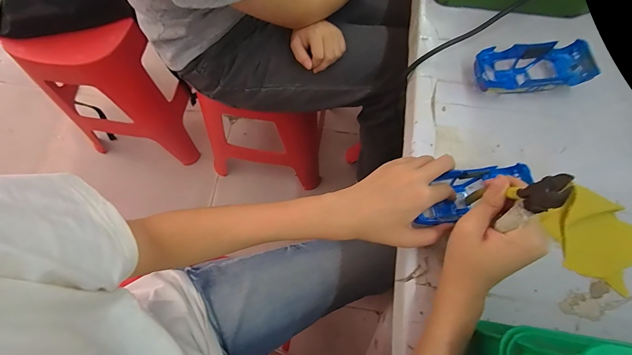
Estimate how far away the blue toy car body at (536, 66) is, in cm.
37.6
